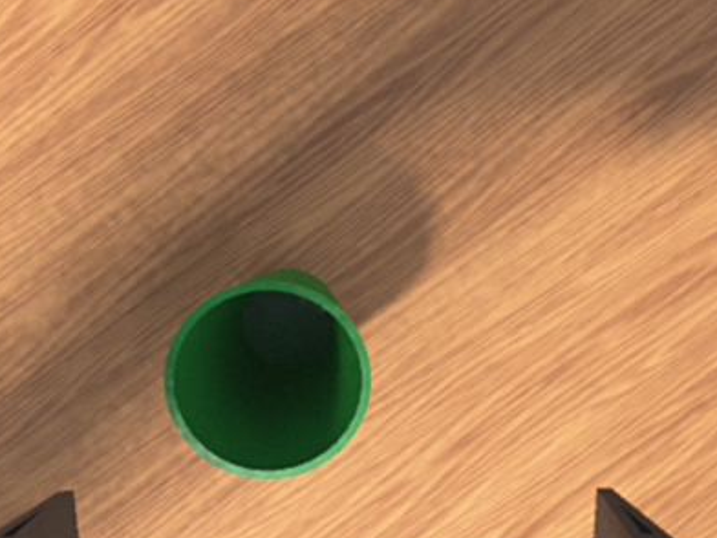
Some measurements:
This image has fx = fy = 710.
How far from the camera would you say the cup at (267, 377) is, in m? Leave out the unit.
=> 0.303
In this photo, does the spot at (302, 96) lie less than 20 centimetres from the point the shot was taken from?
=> Nope.
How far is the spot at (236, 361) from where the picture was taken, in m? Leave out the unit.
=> 0.295
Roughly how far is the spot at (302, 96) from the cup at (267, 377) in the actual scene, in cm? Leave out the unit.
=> 12.2
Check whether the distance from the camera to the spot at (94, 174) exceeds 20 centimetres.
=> Yep.
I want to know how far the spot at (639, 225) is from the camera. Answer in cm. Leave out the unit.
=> 32.0
